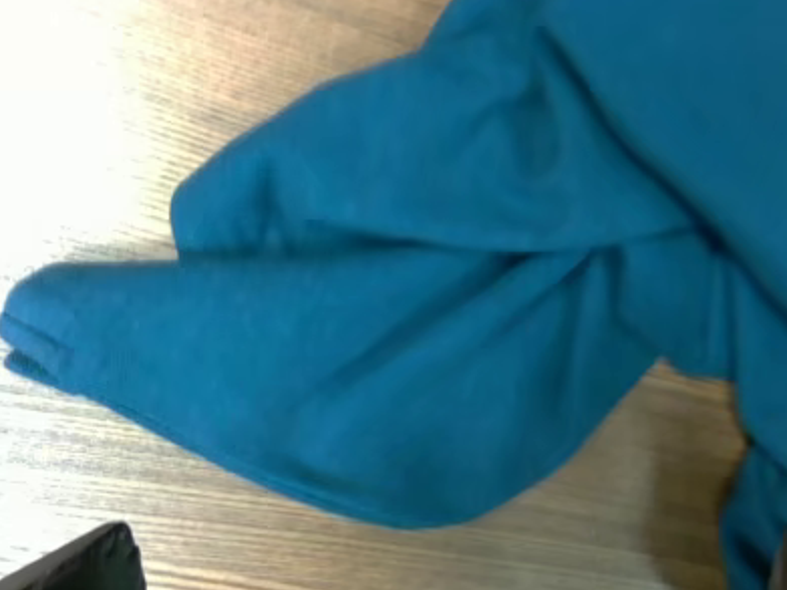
Operator: What tool-frame translation puts the tip on the blue cloth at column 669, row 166? Use cm.
Robot: 7.6 centimeters right, 2.0 centimeters up and 16.8 centimeters forward, gripper frame.
